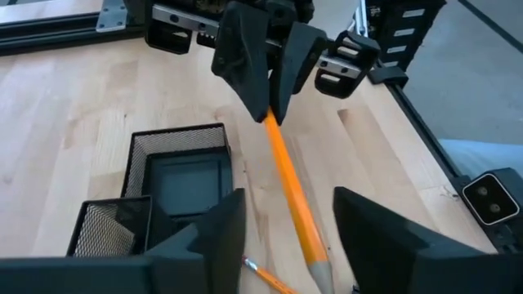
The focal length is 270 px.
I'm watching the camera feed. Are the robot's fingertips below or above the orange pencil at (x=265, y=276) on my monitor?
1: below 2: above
2: above
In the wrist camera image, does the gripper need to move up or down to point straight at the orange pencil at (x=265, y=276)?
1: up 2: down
2: down
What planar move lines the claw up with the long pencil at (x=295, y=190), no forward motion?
Right by 0.2 cm, up by 0.4 cm
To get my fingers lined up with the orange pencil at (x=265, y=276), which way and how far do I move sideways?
Left by 0.8 cm
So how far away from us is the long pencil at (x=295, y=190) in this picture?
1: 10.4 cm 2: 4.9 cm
1: 10.4 cm
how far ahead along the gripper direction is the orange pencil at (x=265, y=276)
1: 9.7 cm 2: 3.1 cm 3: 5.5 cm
1: 9.7 cm
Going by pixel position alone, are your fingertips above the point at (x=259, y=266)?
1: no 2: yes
2: yes
